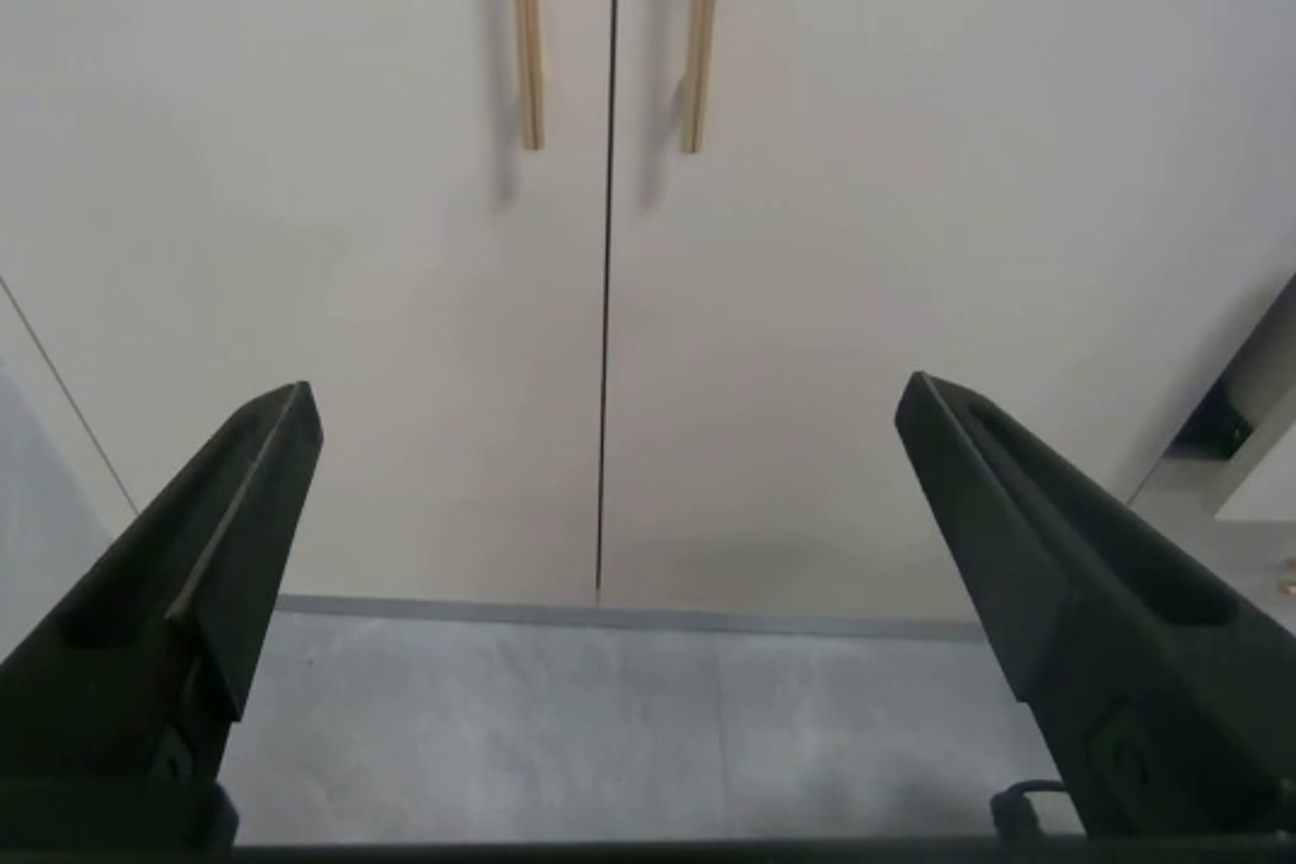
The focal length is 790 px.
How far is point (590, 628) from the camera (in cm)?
76.9
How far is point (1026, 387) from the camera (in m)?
0.48
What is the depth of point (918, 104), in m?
0.38
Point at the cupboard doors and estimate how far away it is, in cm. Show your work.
Position in the image: (874, 358)
Edges: (611, 308), (1265, 308)
Size in the image = 1265 - 611 = 654 px
Actual size: about 36.7 cm
Distance from the camera = focal length * actual size / size in the image = 790 * 36.7 / 654 = 44.3 cm
